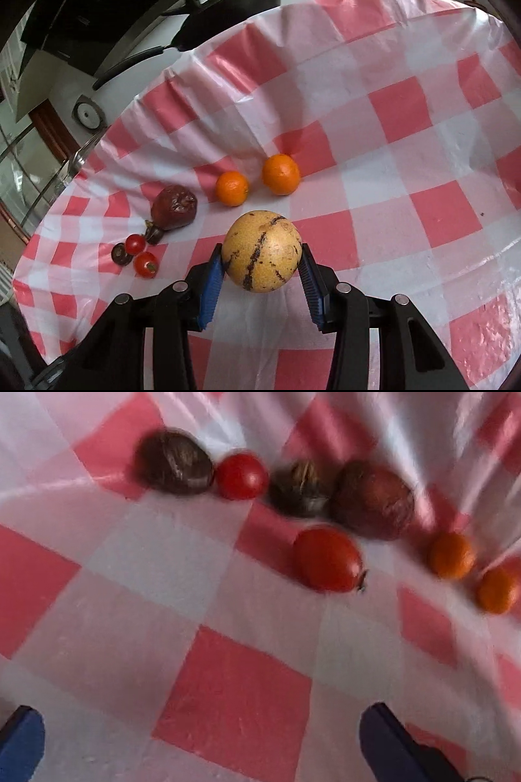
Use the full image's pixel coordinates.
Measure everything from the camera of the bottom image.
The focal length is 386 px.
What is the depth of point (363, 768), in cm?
14.3
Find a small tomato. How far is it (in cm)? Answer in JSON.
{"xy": [240, 475], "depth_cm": 21.2}
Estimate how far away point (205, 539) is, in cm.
19.9
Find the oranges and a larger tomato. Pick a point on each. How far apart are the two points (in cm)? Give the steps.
Oranges: at (451, 554), depth ≈ 25.1 cm
Larger tomato: at (328, 560), depth ≈ 19.0 cm
Offset across the image ≈ 12.7 cm
Depth offset = 25.1 − 19.0 = 6.1 cm
Straight-line distance = √(offset across the image² + depth offset²) = √(12.7² + 6.1²) = 14.1 cm
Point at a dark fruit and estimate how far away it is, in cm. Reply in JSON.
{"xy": [176, 463], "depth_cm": 19.8}
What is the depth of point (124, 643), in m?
0.145
